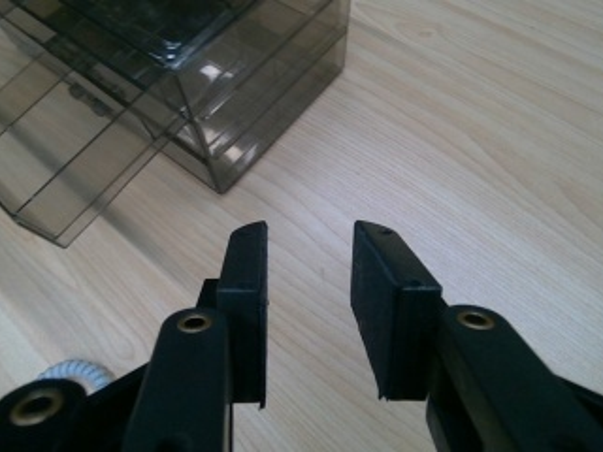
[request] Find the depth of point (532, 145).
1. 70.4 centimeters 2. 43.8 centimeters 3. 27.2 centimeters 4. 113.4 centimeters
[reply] 3
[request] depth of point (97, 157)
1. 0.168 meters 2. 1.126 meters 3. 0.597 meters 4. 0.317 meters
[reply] 1
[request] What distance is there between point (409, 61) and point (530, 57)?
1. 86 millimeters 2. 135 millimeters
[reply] 1
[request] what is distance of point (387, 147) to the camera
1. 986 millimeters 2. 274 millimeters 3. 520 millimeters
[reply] 2
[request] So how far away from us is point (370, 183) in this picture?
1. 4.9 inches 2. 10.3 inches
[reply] 2
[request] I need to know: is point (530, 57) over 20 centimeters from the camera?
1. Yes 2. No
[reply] 1
